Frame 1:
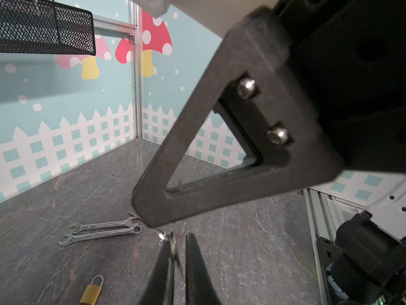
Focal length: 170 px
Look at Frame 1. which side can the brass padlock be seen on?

left

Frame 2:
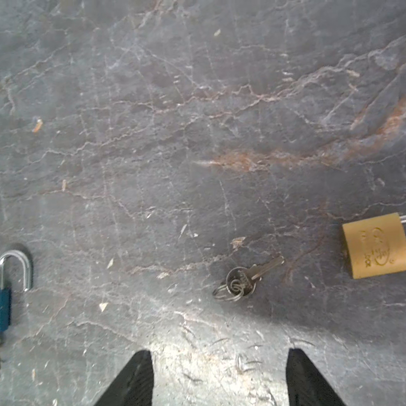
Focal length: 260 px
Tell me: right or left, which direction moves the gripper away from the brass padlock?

left

